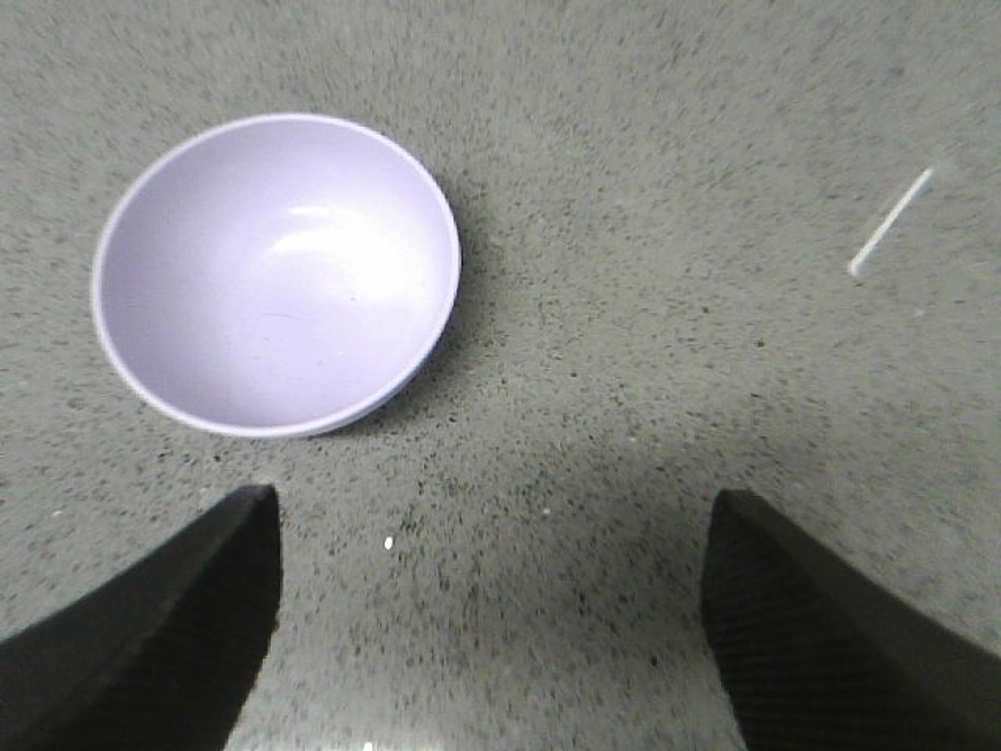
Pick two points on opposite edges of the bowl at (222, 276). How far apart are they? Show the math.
Physical size ≈ 13.6 cm
Endpoints: (93, 276), (459, 276)
Apparent size = 459 − 93 = 366 px
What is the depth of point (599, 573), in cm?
30.2
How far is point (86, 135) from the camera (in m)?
0.383
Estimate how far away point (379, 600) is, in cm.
29.8
